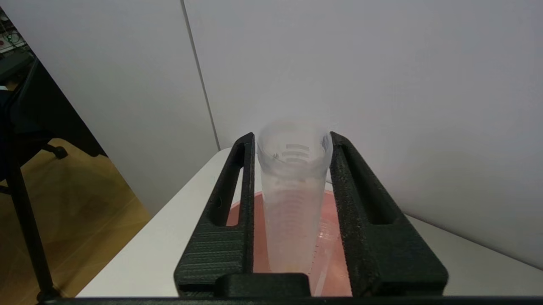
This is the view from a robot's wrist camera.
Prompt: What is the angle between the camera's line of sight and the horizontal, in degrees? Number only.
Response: 47

